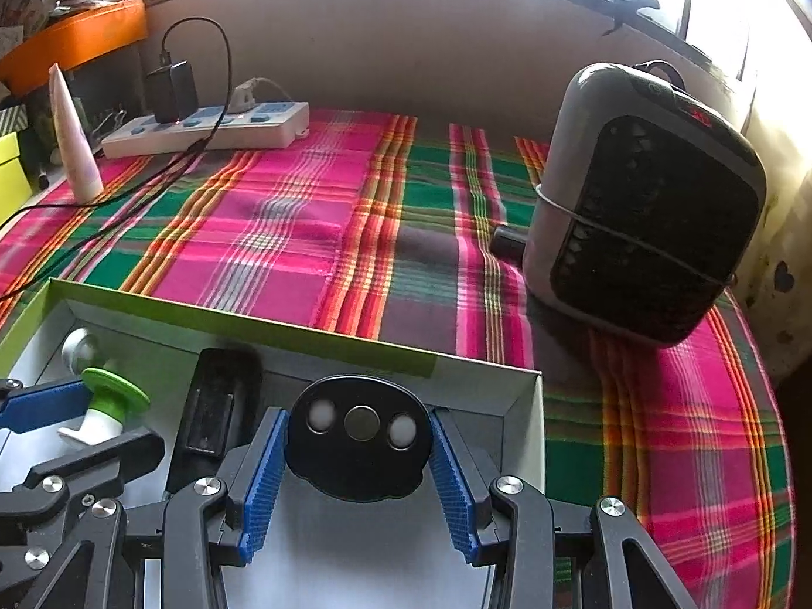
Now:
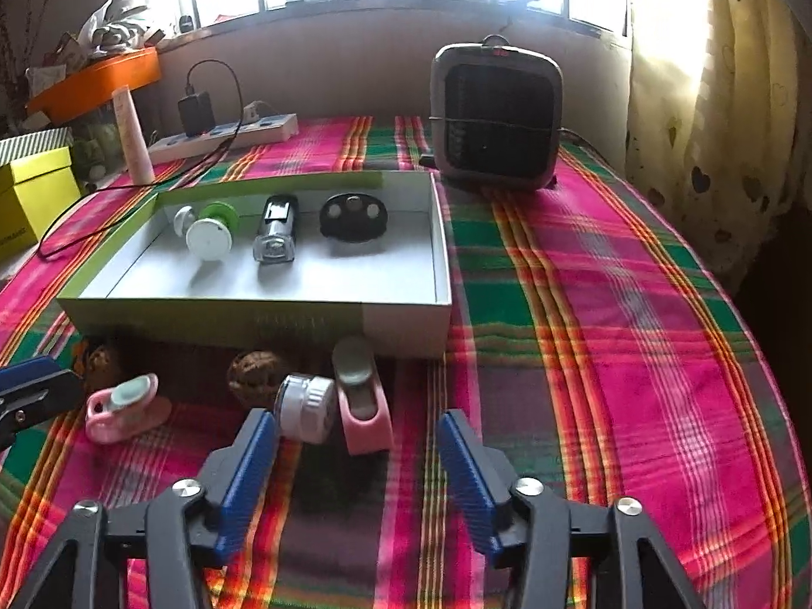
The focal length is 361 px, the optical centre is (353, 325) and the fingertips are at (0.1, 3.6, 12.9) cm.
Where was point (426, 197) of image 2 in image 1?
[513, 401]
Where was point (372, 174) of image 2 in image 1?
[415, 342]
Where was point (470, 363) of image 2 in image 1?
out of view
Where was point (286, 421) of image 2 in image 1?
out of view
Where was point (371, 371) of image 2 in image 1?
out of view
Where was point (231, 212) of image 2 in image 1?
[129, 390]
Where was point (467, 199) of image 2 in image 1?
[566, 371]
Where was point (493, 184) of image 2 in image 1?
[607, 333]
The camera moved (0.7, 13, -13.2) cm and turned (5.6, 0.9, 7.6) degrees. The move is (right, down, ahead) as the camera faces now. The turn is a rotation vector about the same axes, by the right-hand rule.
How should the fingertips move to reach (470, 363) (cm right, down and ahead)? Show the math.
Match in image 1: out of view, so can't triangulate
Depth ≈ 16.8 cm
Right of the camera ≈ 5.6 cm
Down from the camera ≈ 1.8 cm
Offset = (right, down, depth) − fingertips = (5.6, 1.8, 16.8) − (0.1, 3.6, 12.9) = (5.5, -1.8, 3.9) cm
Is that point where the fingertips would close? no
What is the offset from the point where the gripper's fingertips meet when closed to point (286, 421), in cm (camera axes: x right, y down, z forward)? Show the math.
Match in image 1: out of view, so can't triangulate
Depth ≈ 13.5 cm
Right of the camera = (x − centre x) × depth / focal length = (286 − 353) × 13.5 / 361 = -2.5 cm
Down from the camera = (y − centre y) × depth / focal length = (421 − 325) × 13.5 / 361 = 3.6 cm
Offset = (right, down, depth) − fingertips = (-2.5, 3.6, 13.5) − (0.1, 3.6, 12.9) = (-2.6, 0.0, 0.6) cm
Is that point where the fingertips would close? maybe
